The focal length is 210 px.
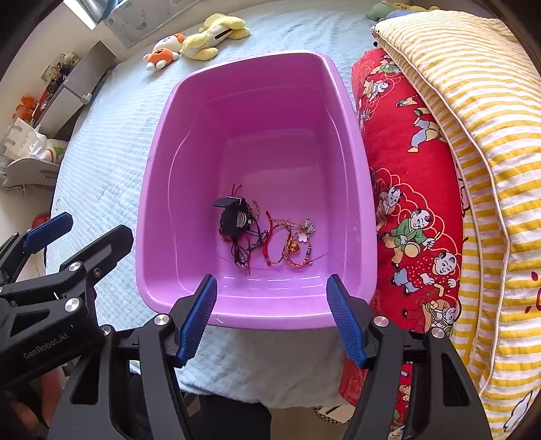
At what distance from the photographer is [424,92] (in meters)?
0.14

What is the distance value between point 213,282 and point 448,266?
18.3 centimetres

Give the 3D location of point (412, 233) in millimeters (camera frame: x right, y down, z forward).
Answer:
(131, 2, 161)

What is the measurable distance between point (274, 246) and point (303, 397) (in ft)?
1.01

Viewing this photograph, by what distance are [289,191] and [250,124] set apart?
16.2 cm

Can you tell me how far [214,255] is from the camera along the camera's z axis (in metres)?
0.37

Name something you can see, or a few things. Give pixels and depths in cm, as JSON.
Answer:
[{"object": "watch", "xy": [233, 220], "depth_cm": 33.7}]

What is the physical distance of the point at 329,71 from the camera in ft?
0.68

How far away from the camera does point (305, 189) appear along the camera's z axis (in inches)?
14.62

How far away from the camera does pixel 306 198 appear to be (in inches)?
14.51

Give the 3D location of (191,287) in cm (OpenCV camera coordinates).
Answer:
(-11.1, 7.9, 26.6)

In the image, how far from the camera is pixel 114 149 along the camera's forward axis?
50.4 centimetres

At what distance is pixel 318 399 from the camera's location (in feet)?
0.98

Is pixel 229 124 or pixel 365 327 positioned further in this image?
pixel 229 124

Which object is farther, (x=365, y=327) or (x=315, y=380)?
(x=315, y=380)

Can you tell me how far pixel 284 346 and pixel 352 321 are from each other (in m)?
0.30

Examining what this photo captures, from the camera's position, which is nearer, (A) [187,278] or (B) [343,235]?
(B) [343,235]

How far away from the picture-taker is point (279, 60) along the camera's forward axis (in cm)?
23.5
